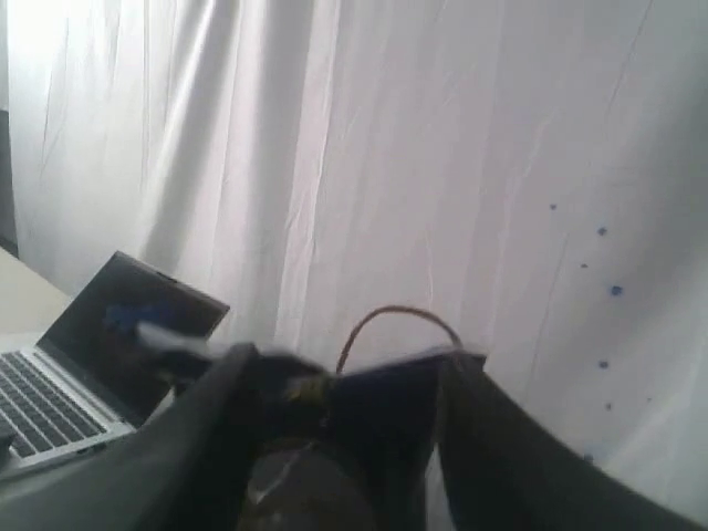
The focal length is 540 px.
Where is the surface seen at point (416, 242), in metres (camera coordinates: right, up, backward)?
(0.080, -0.001, -0.679)

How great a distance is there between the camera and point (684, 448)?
50.3cm

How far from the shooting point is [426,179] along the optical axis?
2.167 feet

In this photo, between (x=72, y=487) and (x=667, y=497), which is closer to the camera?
(x=72, y=487)

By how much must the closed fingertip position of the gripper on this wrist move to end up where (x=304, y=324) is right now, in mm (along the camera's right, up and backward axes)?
(-72, -94, -709)

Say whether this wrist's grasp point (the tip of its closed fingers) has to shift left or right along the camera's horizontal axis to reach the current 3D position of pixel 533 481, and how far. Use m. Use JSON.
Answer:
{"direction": "right", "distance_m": 0.024}

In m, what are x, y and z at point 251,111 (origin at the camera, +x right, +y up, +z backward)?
(-0.158, 0.204, -0.853)

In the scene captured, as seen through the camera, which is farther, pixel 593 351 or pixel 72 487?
pixel 593 351

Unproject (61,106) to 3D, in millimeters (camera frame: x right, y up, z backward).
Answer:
(-675, 313, -1276)

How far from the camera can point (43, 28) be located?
128.3 centimetres

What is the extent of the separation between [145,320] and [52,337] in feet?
0.625

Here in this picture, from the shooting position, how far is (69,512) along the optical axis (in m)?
0.058

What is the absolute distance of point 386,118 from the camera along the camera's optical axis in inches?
27.03

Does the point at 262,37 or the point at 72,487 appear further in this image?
the point at 262,37

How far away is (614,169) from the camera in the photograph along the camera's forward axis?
522mm

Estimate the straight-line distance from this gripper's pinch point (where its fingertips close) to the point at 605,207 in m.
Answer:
0.484

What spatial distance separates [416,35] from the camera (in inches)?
25.22

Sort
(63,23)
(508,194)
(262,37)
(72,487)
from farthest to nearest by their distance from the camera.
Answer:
1. (63,23)
2. (262,37)
3. (508,194)
4. (72,487)

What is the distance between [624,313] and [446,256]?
0.200 metres

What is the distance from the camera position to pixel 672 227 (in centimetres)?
49.8

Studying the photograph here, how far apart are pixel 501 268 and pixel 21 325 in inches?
34.03

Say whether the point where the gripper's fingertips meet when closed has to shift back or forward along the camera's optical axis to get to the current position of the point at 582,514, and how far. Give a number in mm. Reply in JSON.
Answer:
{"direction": "back", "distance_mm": 57}

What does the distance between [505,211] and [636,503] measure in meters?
0.552

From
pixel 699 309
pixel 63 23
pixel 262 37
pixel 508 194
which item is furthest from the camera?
pixel 63 23

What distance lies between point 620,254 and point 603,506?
0.518 metres

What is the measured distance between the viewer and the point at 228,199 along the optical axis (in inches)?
36.19

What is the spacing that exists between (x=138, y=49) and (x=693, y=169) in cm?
93.4
